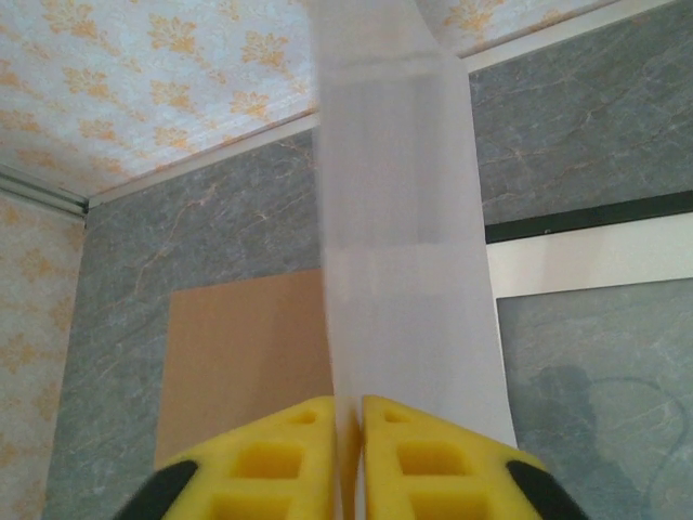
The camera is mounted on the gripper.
1. What's the depth to pixel (148, 232), in millimetres?
626 mm.
2. Tell me the distance from the viewpoint to pixel (618, 244). Give it in millimetres.
342 mm.
3. Camera-to-pixel (553, 417) range, in millimetres?
335 mm.
4. From the camera's viewpoint, is pixel (588, 303) closer in than pixel (309, 365)?
Yep.
5. How much distance separates the camera from pixel (291, 193), in millimetres?
519 mm.
6. In this picture, how far from the camera is pixel (160, 293), in millimetres?
580 mm.
